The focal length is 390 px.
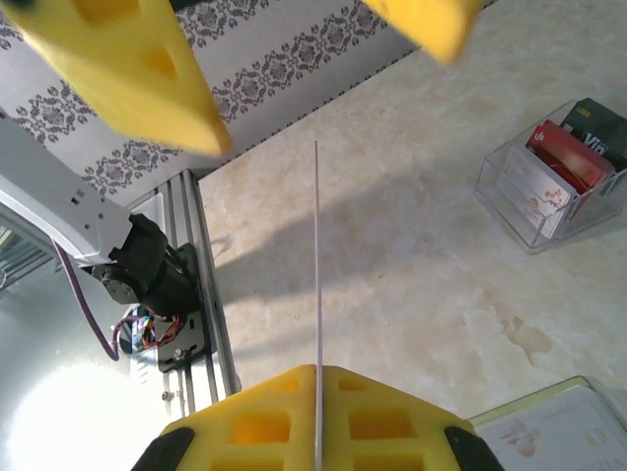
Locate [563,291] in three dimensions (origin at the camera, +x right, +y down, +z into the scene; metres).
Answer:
(0.226, 0.051, 0.346)

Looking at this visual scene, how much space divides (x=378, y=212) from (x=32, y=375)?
1.858 ft

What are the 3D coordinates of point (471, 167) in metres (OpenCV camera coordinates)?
(0.194, -0.084, 0.476)

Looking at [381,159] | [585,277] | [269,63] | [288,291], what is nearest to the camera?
[585,277]

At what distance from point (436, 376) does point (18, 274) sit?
83.8 cm

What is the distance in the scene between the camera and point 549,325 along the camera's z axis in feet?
1.095

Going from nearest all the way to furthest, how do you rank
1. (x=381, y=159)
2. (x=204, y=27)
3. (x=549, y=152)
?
(x=549, y=152) < (x=381, y=159) < (x=204, y=27)

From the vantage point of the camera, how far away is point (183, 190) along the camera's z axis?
0.718m

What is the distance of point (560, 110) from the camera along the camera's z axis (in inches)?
15.65

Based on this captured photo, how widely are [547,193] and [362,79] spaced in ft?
1.622

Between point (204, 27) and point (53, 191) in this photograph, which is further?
point (204, 27)

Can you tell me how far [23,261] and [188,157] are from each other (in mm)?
431

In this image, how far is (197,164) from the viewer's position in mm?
760

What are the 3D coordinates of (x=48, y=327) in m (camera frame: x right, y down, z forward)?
(-0.438, 0.152, 0.634)

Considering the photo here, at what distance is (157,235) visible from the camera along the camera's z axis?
46.2cm

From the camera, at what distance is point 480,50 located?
610 millimetres

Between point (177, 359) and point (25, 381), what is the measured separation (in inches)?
11.70

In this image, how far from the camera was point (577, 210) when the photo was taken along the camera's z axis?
0.351m

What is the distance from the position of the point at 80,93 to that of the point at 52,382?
0.620 meters

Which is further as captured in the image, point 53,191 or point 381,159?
point 381,159

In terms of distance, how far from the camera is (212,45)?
2.099 ft

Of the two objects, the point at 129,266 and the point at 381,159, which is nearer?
the point at 129,266

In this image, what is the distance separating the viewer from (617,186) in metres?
0.340
